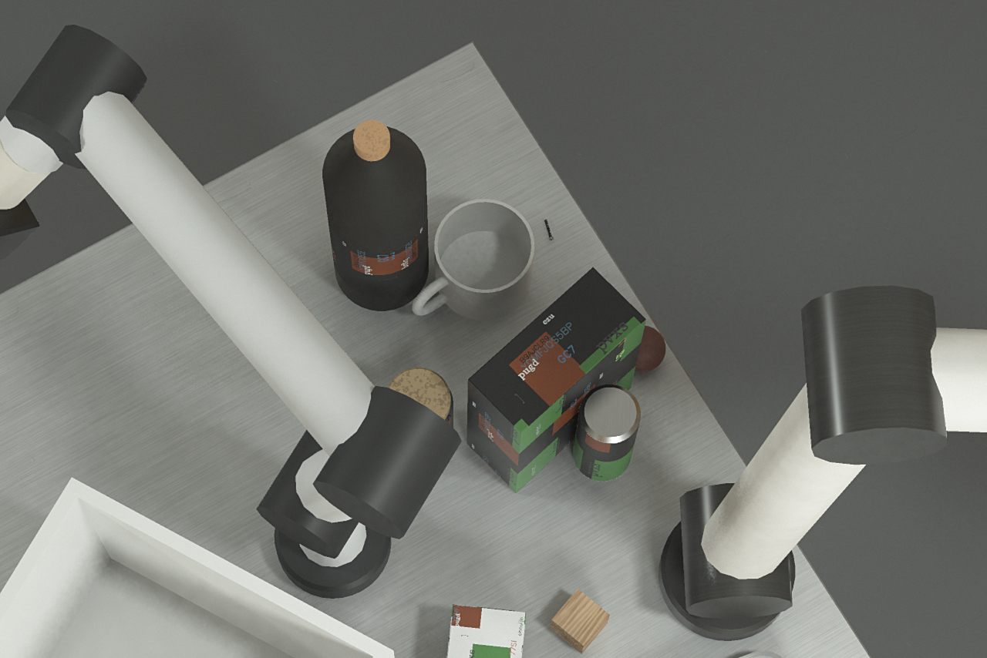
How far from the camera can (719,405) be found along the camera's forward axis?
318.2cm

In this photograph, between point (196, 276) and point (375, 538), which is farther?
point (375, 538)

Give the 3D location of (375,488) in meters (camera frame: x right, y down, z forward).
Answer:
(-0.086, 0.117, 1.847)

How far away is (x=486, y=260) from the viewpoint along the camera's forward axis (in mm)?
2361

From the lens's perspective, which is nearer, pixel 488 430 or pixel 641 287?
pixel 488 430

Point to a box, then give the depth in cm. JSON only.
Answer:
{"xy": [550, 378], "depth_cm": 212.3}

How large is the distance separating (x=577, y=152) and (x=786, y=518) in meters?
1.40

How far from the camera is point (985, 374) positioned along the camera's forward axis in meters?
1.69

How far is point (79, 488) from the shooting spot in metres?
2.06

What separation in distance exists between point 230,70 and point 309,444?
132.6 cm

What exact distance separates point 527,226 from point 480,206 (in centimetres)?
5.0

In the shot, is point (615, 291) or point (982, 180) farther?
point (982, 180)

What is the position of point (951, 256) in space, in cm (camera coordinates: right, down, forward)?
(58.7, -9.2, 325.0)

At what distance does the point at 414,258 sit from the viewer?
7.394ft

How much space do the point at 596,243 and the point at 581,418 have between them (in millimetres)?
248

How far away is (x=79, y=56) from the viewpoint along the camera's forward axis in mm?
1992

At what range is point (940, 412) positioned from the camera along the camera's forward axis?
1.68 meters

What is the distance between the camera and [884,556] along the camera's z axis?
312.4 cm

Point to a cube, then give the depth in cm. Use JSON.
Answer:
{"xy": [579, 621], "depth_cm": 222.1}
